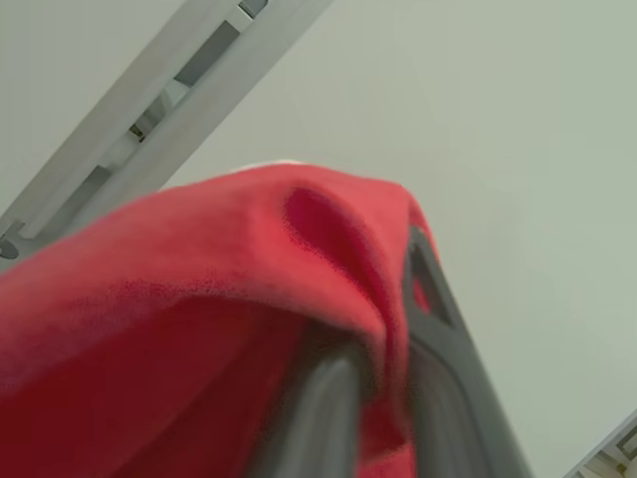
The distance from the camera to the spot at pixel [436, 77] is 54.8 centimeters.
Seen from the camera, the spot at pixel [66, 135] lies at a depth of 48.3 centimeters.
By my estimate, the spot at pixel [65, 81] is 46.0 centimeters from the camera.
Seen from the camera, of the spot at pixel [519, 187] and the spot at pixel [499, 50] the further one is the spot at pixel [519, 187].
The spot at pixel [293, 87] lies at roughly 51.2 centimeters from the camera.
From the lens, the spot at pixel [50, 173] is about 49.7 centimeters away.
The direct distance between the spot at pixel [293, 87] and the spot at pixel [499, 50] works out to 21.6 centimeters.
